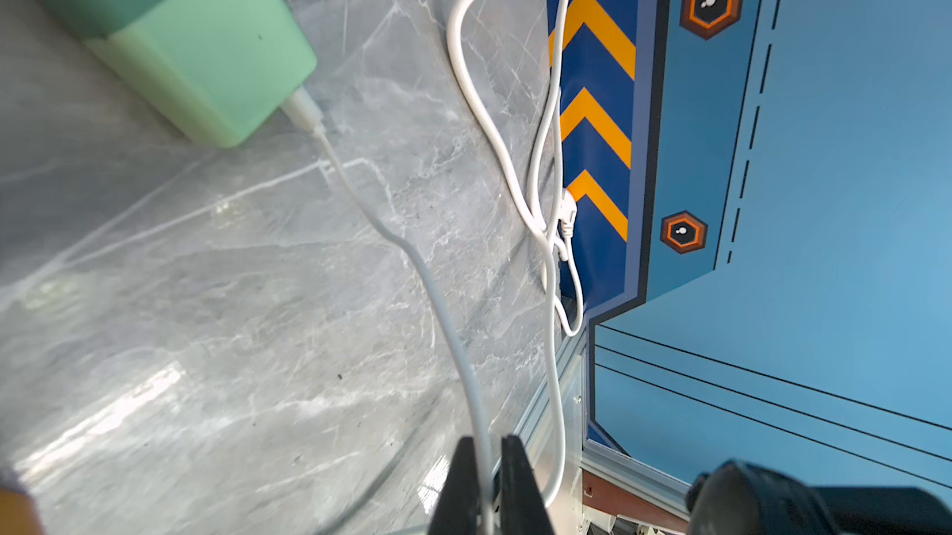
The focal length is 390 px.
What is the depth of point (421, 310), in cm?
22.5
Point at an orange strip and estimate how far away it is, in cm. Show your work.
Location: (582, 187)
Edge pixels: (575, 179), (627, 238)
Size in pixels = sqrt((627 - 575)^2 + (238 - 179)^2) = 79 px
Physical size: about 8.7 cm
Distance from the camera = focal length * physical size / size in pixels = 390 * 8.7 / 79 = 42.9 cm
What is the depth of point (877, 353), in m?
0.371
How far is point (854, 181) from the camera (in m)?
0.318
